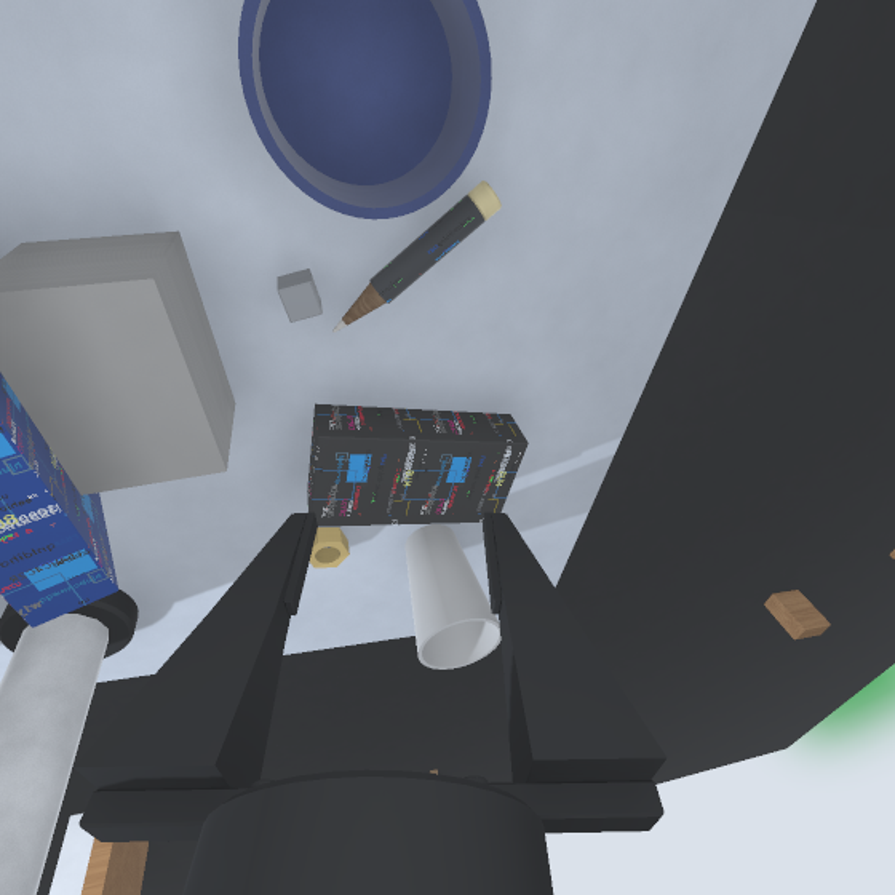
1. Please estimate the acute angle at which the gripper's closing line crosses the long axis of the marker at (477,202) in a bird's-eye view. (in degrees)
37
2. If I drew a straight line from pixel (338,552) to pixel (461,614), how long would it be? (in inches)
5
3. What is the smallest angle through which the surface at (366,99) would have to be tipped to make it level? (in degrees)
0
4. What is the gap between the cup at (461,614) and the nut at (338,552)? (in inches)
2
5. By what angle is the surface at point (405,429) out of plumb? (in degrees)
0
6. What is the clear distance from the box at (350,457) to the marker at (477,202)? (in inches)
2
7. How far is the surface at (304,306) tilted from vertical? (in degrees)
90
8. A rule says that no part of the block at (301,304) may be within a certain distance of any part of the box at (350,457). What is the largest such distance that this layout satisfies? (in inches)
3
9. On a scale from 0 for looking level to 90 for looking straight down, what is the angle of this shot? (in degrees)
49
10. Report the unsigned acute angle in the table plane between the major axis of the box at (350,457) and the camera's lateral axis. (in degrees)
13
